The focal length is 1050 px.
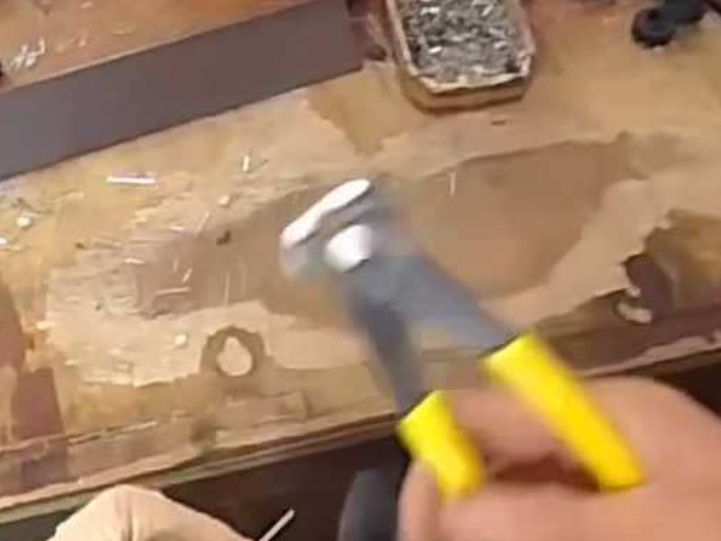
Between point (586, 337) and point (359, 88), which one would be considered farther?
point (359, 88)

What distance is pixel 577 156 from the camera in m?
0.475

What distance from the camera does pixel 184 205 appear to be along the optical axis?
46.3cm

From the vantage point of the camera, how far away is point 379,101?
1.605 feet

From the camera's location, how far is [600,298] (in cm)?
43.8

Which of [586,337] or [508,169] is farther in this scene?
[508,169]

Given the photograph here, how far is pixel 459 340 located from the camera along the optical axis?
0.938 feet

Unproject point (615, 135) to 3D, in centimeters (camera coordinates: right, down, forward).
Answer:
(11.4, -6.1, 47.9)

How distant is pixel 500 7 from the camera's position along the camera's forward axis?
0.503 metres

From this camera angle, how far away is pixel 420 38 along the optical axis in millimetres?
503

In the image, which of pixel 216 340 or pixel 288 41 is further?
pixel 288 41

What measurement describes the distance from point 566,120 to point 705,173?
0.211 ft

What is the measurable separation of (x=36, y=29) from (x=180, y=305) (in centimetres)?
17.9

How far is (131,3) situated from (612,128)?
24.3cm

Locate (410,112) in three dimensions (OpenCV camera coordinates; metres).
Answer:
(0.023, -0.073, 0.484)

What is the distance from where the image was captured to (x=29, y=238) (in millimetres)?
456

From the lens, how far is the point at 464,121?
0.480 metres

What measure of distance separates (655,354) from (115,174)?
0.800 feet

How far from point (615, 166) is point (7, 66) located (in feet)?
0.956

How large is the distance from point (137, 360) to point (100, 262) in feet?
0.167

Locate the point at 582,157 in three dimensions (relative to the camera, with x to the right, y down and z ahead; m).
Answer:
(0.098, -0.051, 0.475)
